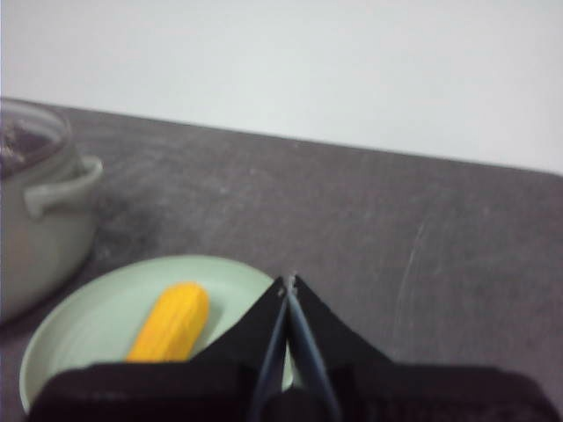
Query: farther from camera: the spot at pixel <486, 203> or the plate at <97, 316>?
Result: the spot at pixel <486, 203>
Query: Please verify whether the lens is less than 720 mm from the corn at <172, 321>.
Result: yep
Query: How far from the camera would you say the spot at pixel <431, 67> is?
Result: around 694 mm
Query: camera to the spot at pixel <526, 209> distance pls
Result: around 584 mm
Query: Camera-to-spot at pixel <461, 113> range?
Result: around 718 mm
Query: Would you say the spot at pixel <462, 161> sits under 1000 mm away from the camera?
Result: yep
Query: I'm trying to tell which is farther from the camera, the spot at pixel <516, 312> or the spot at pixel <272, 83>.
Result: the spot at pixel <272, 83>
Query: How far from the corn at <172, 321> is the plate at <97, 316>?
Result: around 85 mm
